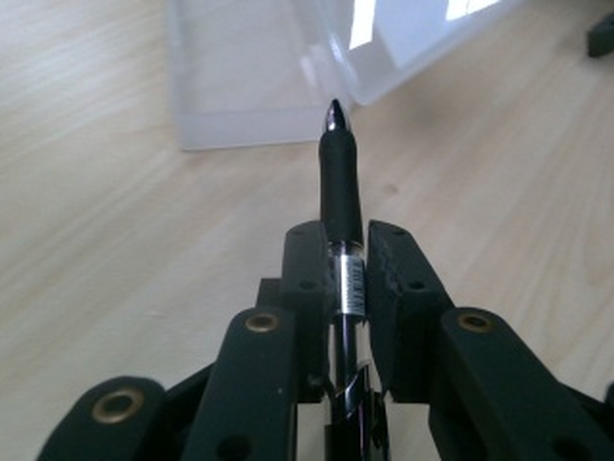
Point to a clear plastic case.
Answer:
(283, 79)

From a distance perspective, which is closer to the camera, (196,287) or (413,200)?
(196,287)

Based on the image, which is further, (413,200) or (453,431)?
(413,200)

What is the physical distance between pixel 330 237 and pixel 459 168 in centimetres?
10.4

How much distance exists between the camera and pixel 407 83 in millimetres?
211

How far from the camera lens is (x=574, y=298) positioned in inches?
6.04

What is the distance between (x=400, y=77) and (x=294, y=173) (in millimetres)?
55

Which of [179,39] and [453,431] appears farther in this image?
[179,39]

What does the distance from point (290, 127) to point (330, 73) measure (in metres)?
0.04

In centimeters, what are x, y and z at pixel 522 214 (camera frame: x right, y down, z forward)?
(9.0, -0.7, 17.3)

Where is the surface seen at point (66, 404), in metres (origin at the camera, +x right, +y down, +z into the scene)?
(-0.068, 0.049, 0.117)

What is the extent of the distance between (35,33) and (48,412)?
18.0 cm

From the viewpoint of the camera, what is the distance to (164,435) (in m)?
0.06

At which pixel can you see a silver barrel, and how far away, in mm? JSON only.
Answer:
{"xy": [350, 283], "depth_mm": 94}

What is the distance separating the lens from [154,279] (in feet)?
0.46

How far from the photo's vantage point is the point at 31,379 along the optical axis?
11.9 centimetres

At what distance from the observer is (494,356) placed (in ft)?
0.21

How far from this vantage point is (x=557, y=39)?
0.820 ft

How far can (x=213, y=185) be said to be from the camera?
163 millimetres
